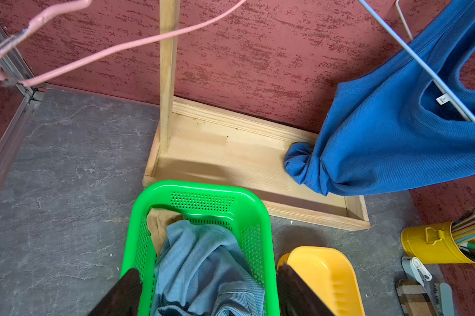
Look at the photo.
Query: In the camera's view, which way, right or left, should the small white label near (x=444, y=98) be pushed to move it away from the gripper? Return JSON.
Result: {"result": "right"}
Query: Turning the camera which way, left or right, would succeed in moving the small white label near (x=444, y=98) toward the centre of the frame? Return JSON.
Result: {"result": "right"}
